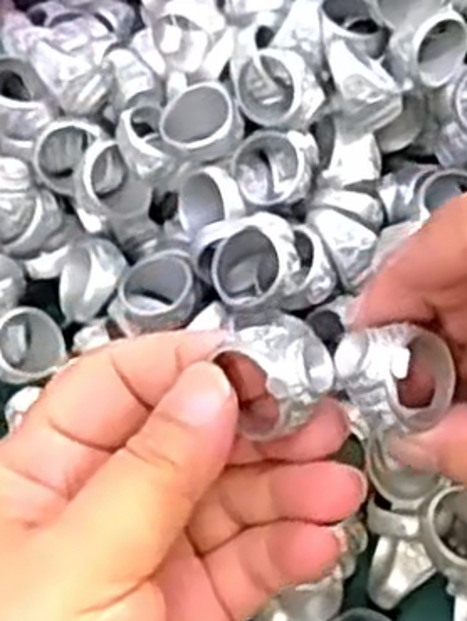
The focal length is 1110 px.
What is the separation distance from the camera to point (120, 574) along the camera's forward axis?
22.1 centimetres

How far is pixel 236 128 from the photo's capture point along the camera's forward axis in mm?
340

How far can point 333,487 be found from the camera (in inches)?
9.76

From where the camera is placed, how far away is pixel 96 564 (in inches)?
8.60

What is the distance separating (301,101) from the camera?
330 millimetres

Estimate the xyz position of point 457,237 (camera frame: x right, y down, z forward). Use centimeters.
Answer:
(4.4, -1.4, 21.7)

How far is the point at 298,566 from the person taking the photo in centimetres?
24.9

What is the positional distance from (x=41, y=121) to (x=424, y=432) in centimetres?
18.0

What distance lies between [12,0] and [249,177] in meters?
0.153

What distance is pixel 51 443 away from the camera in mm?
252

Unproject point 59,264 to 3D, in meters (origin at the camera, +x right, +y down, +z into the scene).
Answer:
(-0.057, -0.015, 0.369)

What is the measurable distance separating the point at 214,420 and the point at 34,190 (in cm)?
15.2

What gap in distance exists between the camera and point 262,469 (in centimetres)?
26.1

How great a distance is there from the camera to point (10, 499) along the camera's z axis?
0.243m

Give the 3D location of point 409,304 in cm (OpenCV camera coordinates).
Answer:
(3.9, -0.1, 24.4)
